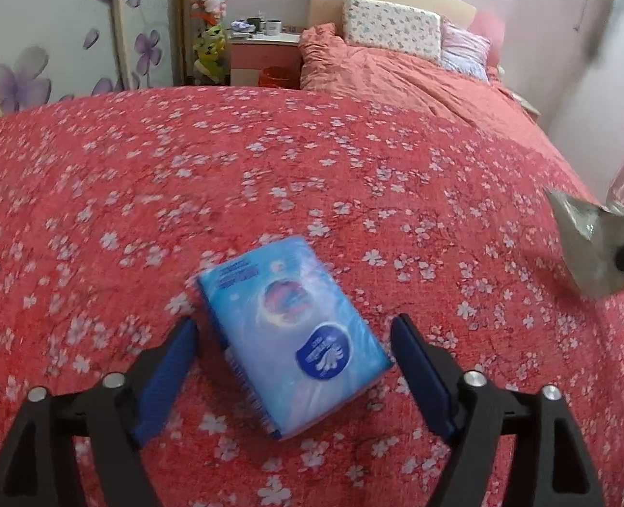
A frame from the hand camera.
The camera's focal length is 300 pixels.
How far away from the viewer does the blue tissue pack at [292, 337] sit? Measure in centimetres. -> 10.1
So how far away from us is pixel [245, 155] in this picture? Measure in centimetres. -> 19.4
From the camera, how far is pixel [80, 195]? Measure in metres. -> 0.151
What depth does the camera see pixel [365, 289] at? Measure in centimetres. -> 14.3
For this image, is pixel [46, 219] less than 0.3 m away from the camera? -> Yes
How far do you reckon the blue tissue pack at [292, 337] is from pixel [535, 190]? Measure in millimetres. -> 306
